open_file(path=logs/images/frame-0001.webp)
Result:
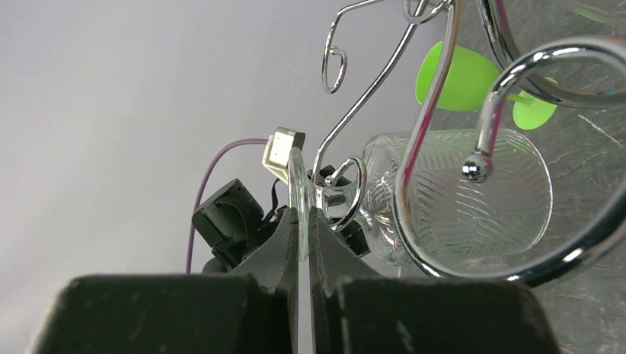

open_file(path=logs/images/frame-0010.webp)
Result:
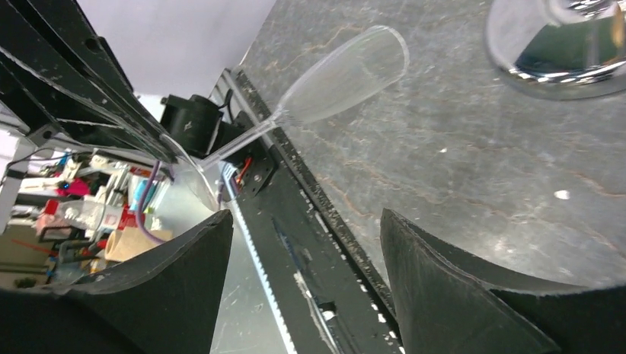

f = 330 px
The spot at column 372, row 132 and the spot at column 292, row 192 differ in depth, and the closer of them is the spot at column 372, row 132.
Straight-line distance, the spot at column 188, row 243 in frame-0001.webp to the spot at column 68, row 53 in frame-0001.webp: 458 mm.
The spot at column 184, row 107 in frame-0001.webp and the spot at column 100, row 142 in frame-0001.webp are 183 mm apart.
